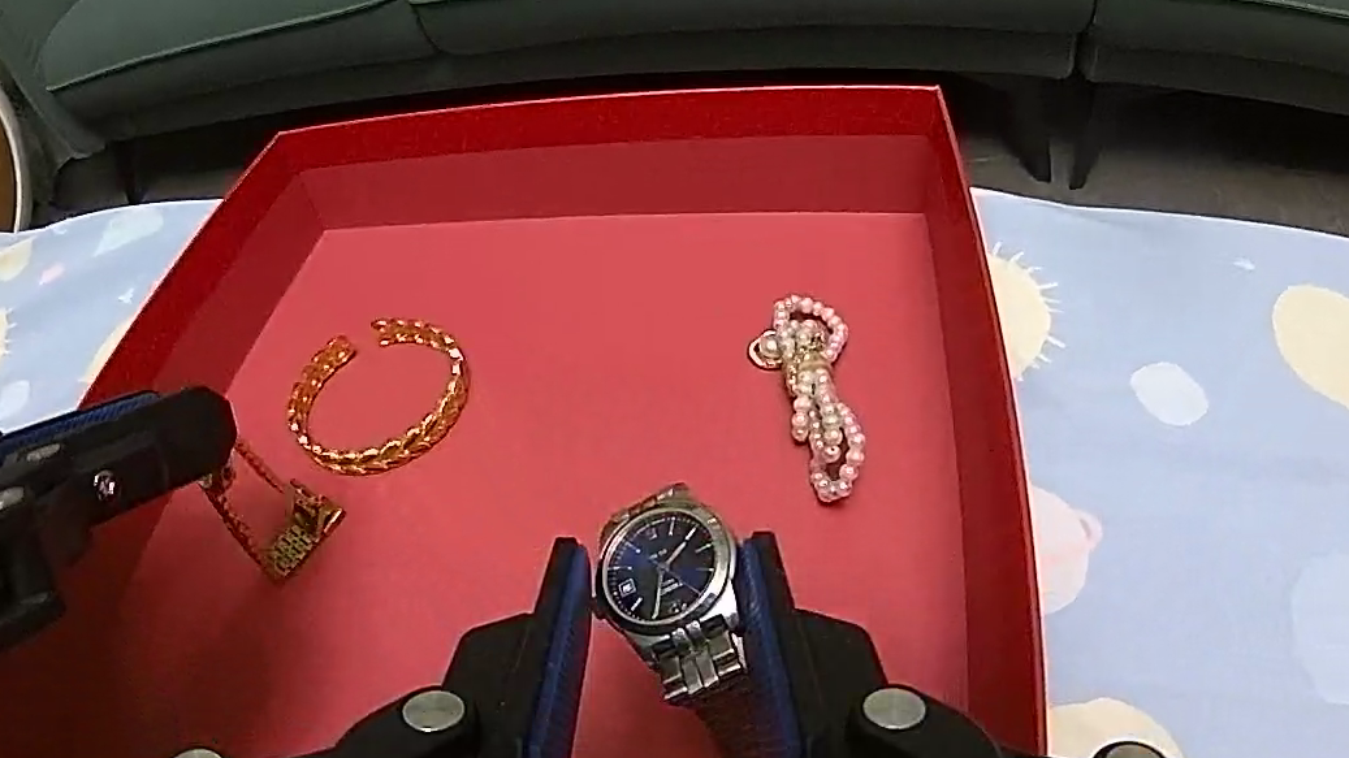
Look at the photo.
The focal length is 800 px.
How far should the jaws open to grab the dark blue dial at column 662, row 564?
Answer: 0.8 in
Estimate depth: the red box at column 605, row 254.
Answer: 10.5 in
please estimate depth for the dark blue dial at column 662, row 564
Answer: 4.6 in
